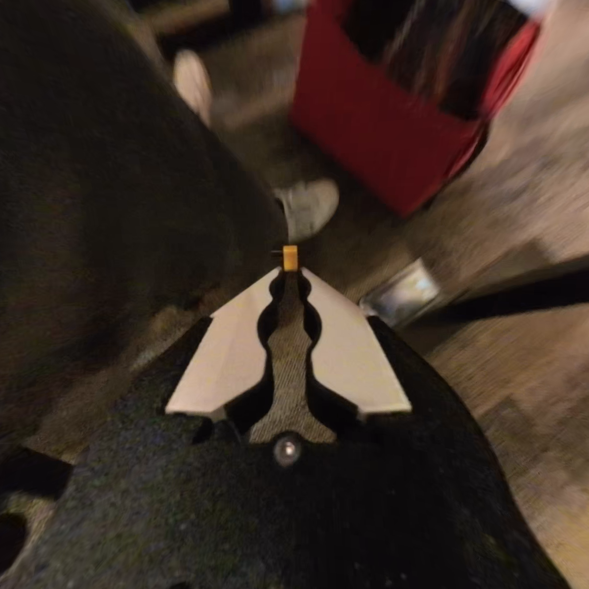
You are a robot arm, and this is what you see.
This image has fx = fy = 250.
Q: How far away does the white shoe at 307,210 sit from the point where this was shot in mm? Digits only.
A: 603
Q: Given 930 mm, is the red bin at 382,140 nearer the camera than that?
A: Yes
Q: closest to cam between point 126,253 and point 248,152?
A: point 126,253
Q: The carpet at 510,366 and point 310,8: which is further from the camera?
A: carpet at 510,366
Q: What's the length of the vector from point 218,317 to the red bin at 382,140 in mm? Digits only.
A: 565
Q: Estimate how far point 310,8 lies from the white shoe at 307,210 in the physical scene. (in mm) Digits only.
A: 349
Q: Need depth of point 474,500 from the camera. (in mm) Digits only.
A: 47
Q: Camera distance of point 322,429 in mm? Digits only.
A: 549
